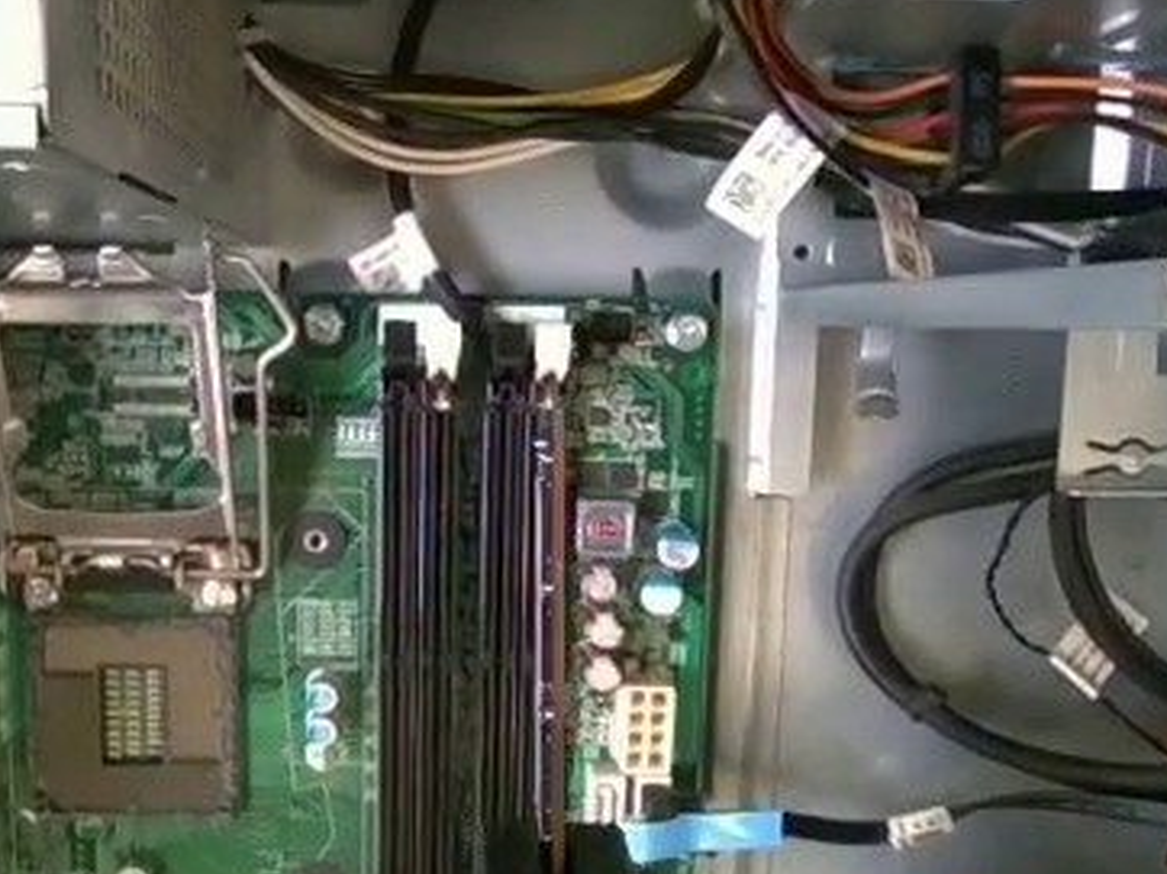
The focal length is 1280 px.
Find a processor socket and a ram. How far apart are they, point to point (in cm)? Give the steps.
Processor socket: pixel (124, 730), depth ≈ 26.4 cm
Ram: pixel (556, 662), depth ≈ 26.4 cm
Offset in the image plane ≈ 9.1 cm
Depth offset = 26.4 − 26.4 = 0.0 cm
Total distance = √(offset in the image plane² + depth offset²) = √(9.1² + 0.0²) = 9.1 cm
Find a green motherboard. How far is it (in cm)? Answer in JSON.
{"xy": [207, 856], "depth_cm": 27.0}
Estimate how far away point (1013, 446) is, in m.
0.267
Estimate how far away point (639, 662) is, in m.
0.261
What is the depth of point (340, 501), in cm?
25.9
